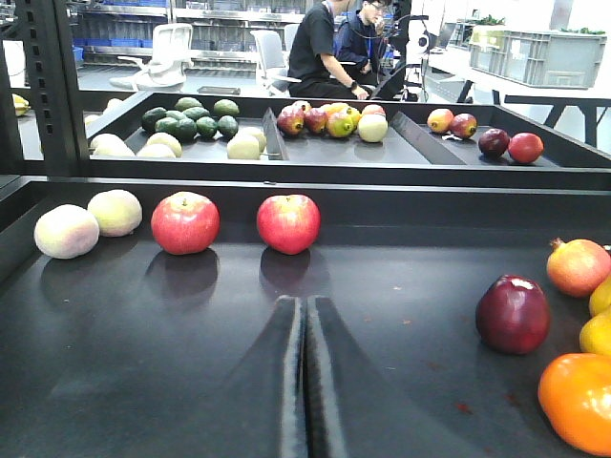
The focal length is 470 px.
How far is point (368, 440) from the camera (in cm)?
6.2
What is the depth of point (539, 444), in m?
0.427
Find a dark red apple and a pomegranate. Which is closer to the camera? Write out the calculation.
Dark red apple: pixel (512, 315), depth ≈ 50.7 cm
Pomegranate: pixel (577, 266), depth ≈ 62.0 cm
Depths: 50.7 < 62.0
Closer: dark red apple
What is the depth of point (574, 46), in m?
1.984
